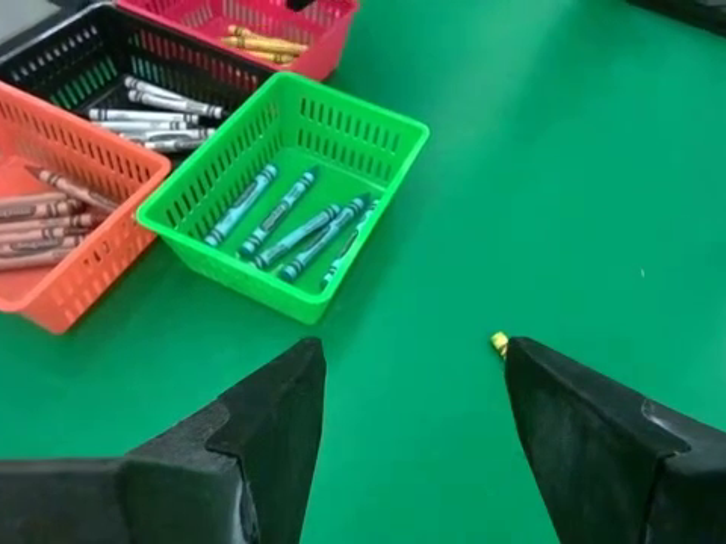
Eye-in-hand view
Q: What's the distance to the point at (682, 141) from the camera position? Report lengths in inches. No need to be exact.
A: 17 in.
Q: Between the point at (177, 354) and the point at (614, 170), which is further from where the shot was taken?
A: The point at (614, 170).
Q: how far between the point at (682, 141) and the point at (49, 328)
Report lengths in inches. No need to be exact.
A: 20 in.
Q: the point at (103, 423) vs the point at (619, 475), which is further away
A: The point at (103, 423).
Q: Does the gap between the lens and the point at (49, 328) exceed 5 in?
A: Yep.
